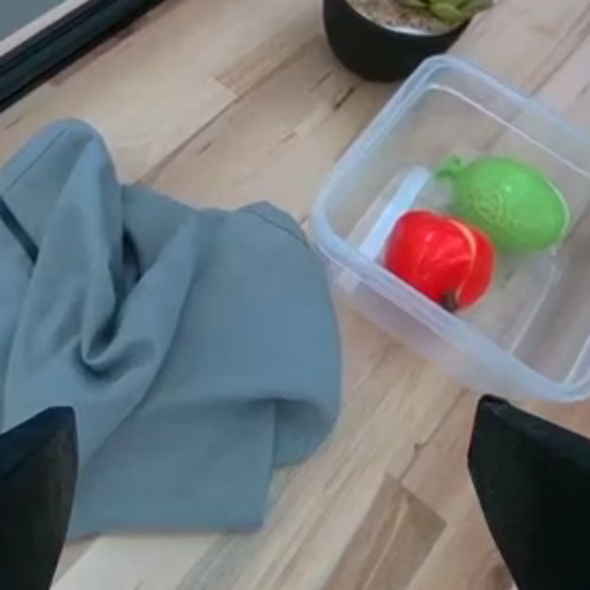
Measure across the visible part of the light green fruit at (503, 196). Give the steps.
True size ≈ 8.8 cm
Endpoints: (451, 157), (560, 240)
Apparent size = sqrt((560 - 451)^2 + (240 - 157)^2) = 137 px
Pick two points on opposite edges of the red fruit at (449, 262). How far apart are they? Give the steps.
True size ≈ 6.0 cm
Endpoints: (395, 229), (487, 285)
Apparent size = sqrt((487 - 395)^2 + (285 - 229)^2) = 108 px
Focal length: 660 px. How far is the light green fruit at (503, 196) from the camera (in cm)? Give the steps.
Depth = focal length * true size / apparent size = 660 * 8.8 / 137 = 42.4 cm
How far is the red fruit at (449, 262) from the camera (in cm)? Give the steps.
Depth = focal length * true size / apparent size = 660 * 6.0 / 108 = 36.7 cm
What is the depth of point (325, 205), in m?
0.343
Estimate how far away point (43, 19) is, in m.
0.440
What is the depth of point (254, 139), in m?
0.438
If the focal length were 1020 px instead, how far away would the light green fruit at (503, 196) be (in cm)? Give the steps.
Depth = focal length * true size / apparent size = 1020 * 8.8 / 137 = 65.5 cm
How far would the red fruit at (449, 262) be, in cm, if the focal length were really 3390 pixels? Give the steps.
Depth = focal length * true size / apparent size = 3390 * 6.0 / 108 = 188.3 cm
